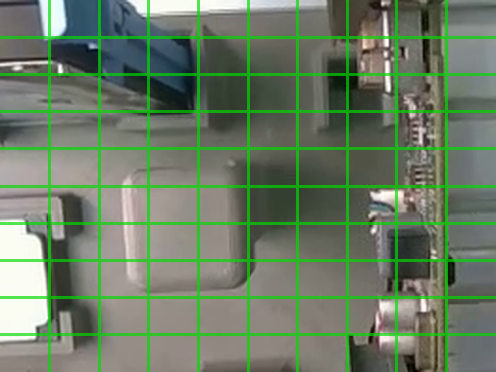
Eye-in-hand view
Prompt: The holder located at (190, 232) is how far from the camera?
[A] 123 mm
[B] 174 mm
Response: [B]

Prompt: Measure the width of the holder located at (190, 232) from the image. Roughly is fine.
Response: 30 mm

